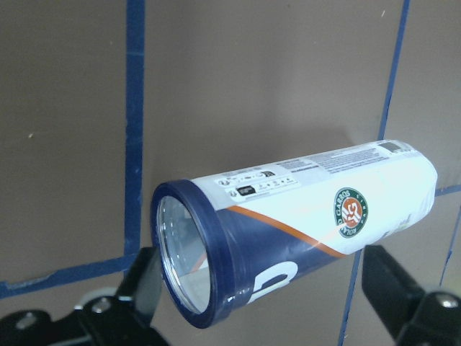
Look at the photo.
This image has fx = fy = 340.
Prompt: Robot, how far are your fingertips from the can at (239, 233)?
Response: Approx. 1.5 centimeters

